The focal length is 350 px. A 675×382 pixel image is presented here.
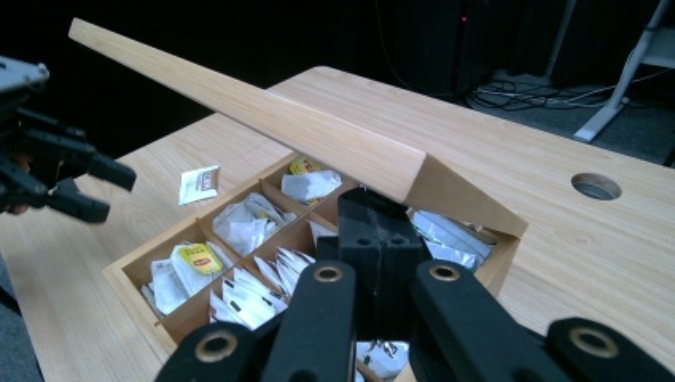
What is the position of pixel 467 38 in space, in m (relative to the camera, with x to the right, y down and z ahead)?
(0.645, -0.753, 1.706)

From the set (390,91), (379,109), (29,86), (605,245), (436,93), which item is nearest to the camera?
(29,86)

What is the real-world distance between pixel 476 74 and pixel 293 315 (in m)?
2.17

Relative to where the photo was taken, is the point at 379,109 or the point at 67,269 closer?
the point at 67,269

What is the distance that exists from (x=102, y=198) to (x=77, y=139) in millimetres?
160

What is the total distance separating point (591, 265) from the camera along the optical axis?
32.1 centimetres

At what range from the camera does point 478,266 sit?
0.24 m

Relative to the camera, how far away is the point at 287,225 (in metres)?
0.29

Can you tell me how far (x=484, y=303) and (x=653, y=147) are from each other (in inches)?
78.90

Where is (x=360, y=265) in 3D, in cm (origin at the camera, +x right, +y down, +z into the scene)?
(0.5, 1.7, 7.8)

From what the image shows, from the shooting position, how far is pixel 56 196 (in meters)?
0.27

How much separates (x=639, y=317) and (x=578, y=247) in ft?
0.24

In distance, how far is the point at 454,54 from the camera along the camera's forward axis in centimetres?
173.6

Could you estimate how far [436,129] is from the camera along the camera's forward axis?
514mm

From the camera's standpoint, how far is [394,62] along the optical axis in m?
1.96

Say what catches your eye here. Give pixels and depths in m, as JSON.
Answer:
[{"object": "single tea bag", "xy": [199, 185], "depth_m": 0.455}]

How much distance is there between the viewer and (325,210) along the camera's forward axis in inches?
11.98

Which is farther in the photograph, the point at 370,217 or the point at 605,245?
the point at 605,245
